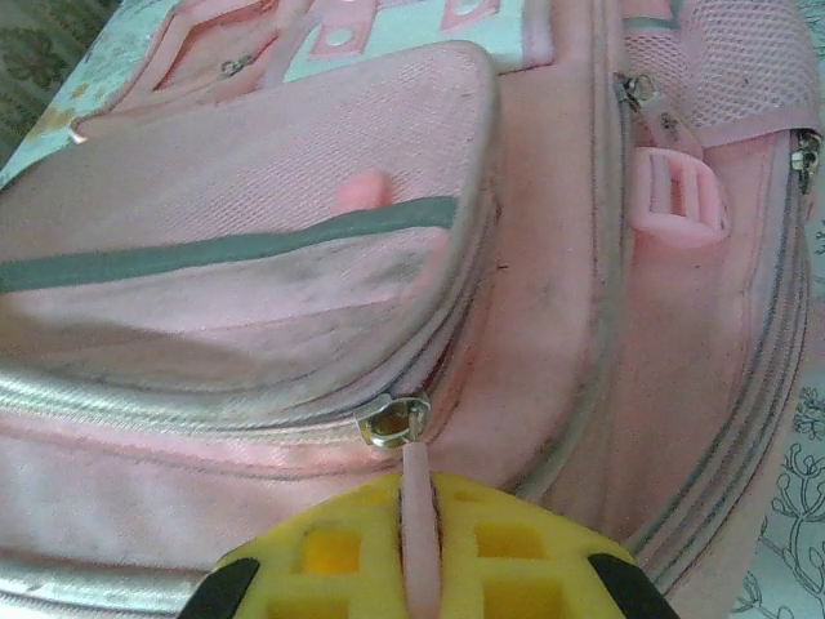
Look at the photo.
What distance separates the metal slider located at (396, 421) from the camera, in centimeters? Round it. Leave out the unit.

10

